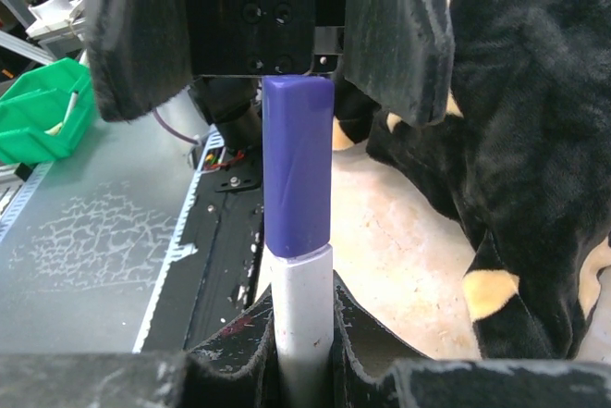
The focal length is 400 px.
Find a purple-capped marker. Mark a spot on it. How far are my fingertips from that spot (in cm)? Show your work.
Where the fingertips would meet: pixel (309, 280), depth: about 14.9 cm
Purple-capped marker: pixel (296, 96), depth: about 6.4 cm
Ahead = object depth - fingertip depth = 6.4 - 14.9 = -8.5 cm
Right of the fingertips: about 0.0 cm
Down from the fingertips: about -4.1 cm
Distance = sqrt(ahead^2 + right^2 + down^2) = sqrt((-8.5)^2 + 0.0^2 + (-4.1)^2) = 9.4 cm
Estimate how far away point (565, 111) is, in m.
0.265
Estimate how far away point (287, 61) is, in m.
0.127
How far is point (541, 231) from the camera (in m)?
0.272
